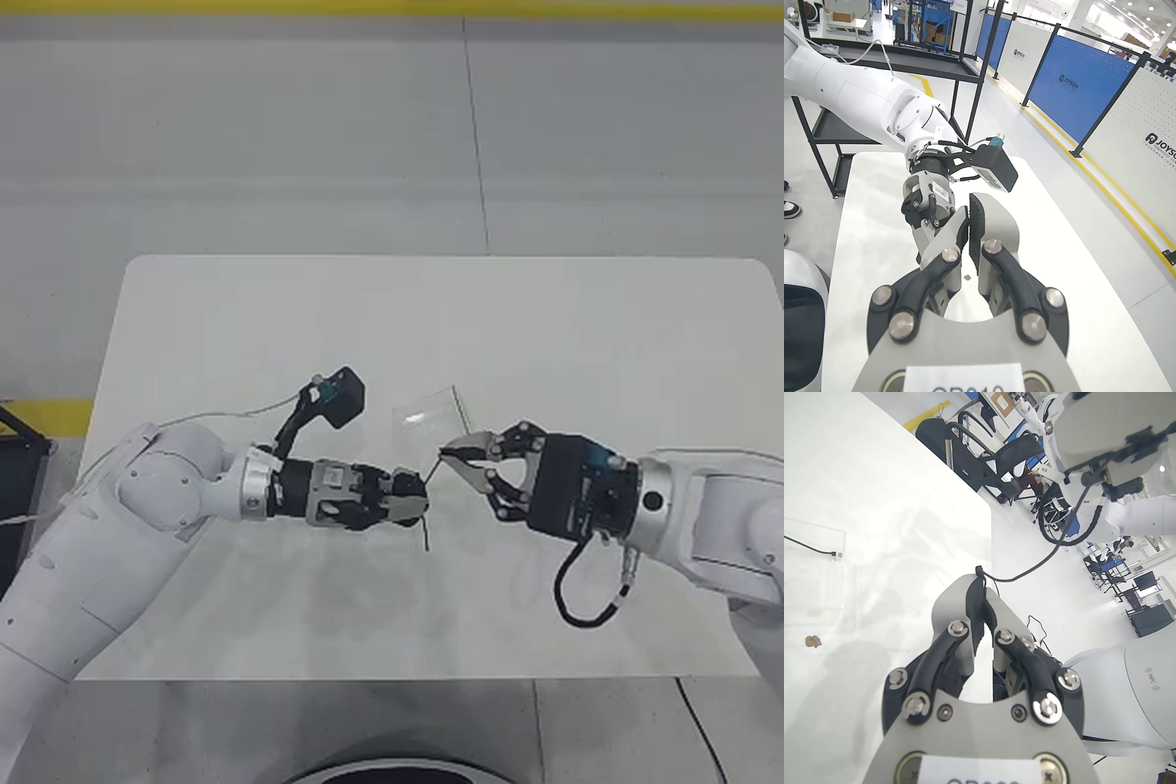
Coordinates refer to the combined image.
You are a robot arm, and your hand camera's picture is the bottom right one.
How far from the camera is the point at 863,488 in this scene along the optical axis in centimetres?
28.5

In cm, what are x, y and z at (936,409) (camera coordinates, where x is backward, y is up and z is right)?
(-272.9, 292.3, -72.2)

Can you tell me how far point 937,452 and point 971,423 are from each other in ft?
3.165

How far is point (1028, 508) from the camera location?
382.1cm

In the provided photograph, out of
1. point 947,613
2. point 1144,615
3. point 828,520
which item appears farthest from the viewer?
point 1144,615

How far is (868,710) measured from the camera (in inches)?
6.49

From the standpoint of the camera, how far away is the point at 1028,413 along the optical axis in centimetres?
186.4

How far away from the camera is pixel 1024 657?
77 millimetres

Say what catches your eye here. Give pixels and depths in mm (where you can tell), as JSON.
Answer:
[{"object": "thin black zip tie", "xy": [979, 569]}, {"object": "small brown scrap", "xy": [813, 642], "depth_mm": 164}]

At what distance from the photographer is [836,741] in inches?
5.51

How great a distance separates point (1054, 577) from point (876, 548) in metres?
3.037

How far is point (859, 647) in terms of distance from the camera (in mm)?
186

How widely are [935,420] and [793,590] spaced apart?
1.284m

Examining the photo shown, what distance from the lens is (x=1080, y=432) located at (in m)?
0.075

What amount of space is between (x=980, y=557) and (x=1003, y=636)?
0.362 meters

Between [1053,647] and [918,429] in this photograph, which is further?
[1053,647]

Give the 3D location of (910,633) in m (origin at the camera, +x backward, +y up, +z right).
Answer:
(-0.230, -0.059, -0.091)

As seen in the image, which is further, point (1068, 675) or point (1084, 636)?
point (1084, 636)
